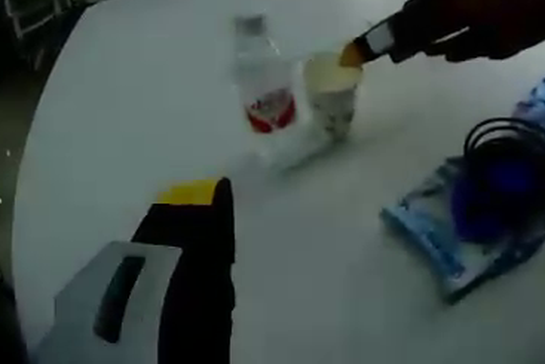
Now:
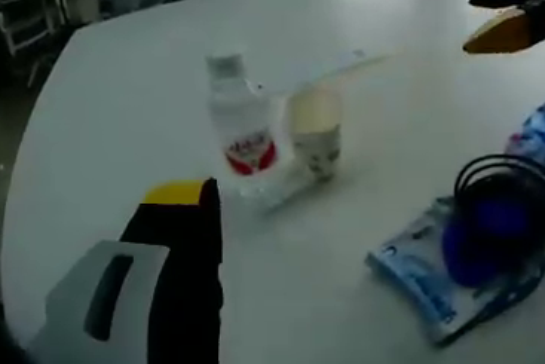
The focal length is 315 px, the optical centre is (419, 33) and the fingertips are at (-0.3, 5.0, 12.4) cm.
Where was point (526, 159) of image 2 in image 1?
[532, 124]
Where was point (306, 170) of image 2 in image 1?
[322, 131]
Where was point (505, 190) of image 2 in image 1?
[512, 153]
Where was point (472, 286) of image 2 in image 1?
[481, 243]
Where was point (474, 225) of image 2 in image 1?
[482, 184]
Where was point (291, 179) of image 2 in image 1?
[308, 139]
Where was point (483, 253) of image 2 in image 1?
[490, 211]
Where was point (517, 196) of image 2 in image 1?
[523, 159]
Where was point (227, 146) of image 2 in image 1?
[249, 104]
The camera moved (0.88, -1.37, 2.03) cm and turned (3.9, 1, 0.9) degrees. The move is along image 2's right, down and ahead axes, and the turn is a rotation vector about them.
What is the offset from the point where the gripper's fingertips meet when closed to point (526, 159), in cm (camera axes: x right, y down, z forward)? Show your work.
Same point in image 1: (532, 124)
Lens distortion: too large to triangulate
Depth ≈ 33.1 cm
Right of the camera ≈ 12.4 cm
Down from the camera ≈ 14.7 cm
From the fingertips = (right, down, depth) - fingertips = (12.4, 14.7, 33.1) - (-0.3, 5.0, 12.4) = (12.7, 9.7, 20.7) cm
Between the fingers? no
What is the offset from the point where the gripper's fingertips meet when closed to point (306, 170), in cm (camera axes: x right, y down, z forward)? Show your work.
Same point in image 1: (322, 131)
Lens distortion: too large to triangulate
Depth ≈ 30.6 cm
Right of the camera ≈ -12.4 cm
Down from the camera ≈ 15.0 cm
From the fingertips = (right, down, depth) - fingertips = (-12.4, 15.0, 30.6) - (-0.3, 5.0, 12.4) = (-12.1, 10.0, 18.2) cm
Between the fingers? no
